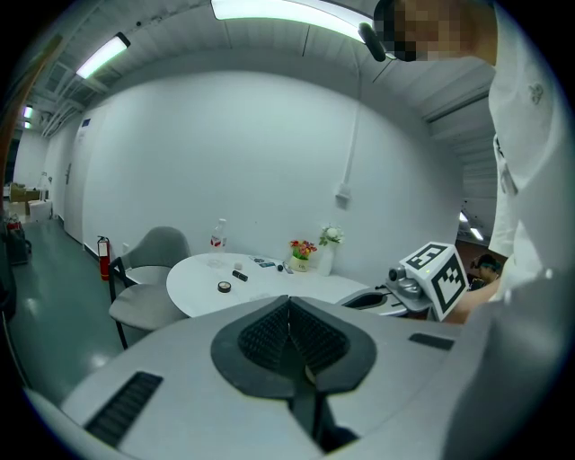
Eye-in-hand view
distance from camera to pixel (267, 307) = 9 cm
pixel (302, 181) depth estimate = 88 cm
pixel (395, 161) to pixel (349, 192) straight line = 62 cm
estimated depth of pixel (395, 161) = 92 cm
